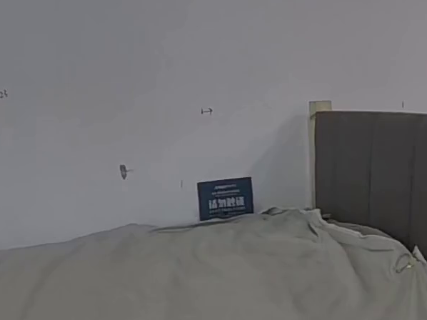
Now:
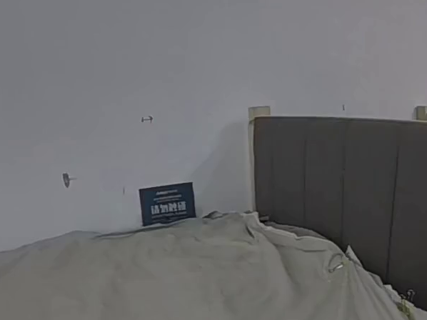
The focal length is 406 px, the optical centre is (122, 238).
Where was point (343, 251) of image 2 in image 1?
[410, 251]
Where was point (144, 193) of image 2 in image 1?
[202, 187]
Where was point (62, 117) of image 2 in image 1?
[119, 107]
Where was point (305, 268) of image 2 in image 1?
[373, 268]
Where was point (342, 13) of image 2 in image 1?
[400, 7]
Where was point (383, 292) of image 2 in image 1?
out of view
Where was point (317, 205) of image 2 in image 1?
[383, 203]
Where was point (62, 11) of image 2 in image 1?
[119, 0]
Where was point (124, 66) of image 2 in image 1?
[183, 56]
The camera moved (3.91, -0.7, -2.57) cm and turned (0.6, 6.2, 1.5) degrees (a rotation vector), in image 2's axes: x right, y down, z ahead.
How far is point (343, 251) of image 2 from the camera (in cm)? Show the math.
In image 1: (410, 251)
Lens distortion: too large to triangulate
Depth by eye ≈ 75.9 cm
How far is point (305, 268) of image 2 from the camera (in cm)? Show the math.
In image 1: (373, 268)
Lens distortion: too large to triangulate
Depth by eye ≈ 74.3 cm
